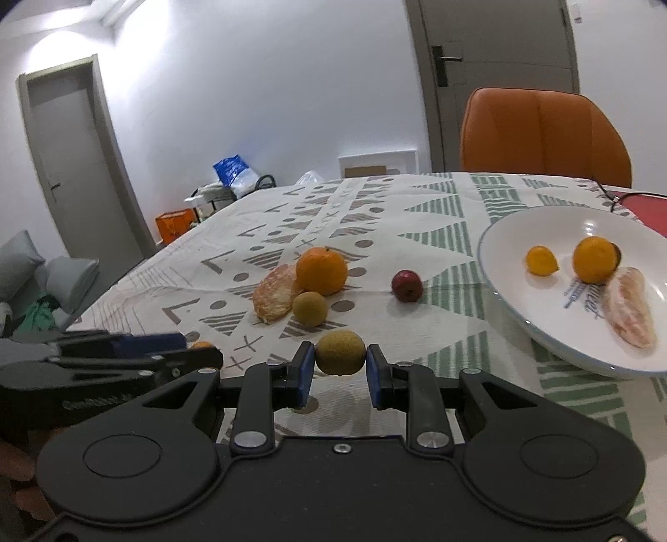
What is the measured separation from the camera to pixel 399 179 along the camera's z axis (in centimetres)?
49.5

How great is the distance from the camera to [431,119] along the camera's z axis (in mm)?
1443

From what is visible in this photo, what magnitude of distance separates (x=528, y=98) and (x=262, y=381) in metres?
0.841

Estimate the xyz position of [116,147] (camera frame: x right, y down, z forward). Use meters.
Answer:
(-1.893, -1.067, 1.934)

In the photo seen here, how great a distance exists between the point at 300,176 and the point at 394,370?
6.229 feet

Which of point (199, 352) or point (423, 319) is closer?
point (199, 352)

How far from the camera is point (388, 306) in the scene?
9.15 inches

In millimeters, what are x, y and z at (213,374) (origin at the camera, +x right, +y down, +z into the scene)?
(-39, 30, 86)

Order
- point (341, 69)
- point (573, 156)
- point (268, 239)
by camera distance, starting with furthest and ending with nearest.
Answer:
point (341, 69), point (573, 156), point (268, 239)

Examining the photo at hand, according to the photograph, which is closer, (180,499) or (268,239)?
(180,499)

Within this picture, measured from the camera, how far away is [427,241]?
298 millimetres

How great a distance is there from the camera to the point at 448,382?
89 millimetres

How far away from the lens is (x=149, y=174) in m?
2.241

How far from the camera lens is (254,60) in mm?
1505

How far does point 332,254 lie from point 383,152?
1521 mm

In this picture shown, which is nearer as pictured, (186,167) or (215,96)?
(215,96)

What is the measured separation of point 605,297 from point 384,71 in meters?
1.621

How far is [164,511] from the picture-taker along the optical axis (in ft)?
0.106

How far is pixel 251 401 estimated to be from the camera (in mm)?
72

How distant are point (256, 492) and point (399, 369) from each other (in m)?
0.067

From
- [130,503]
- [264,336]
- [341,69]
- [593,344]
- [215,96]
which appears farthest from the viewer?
[215,96]

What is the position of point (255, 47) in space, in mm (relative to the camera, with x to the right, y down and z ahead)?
(-520, -1368, 1452)

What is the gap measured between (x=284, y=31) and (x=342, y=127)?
2.305 ft
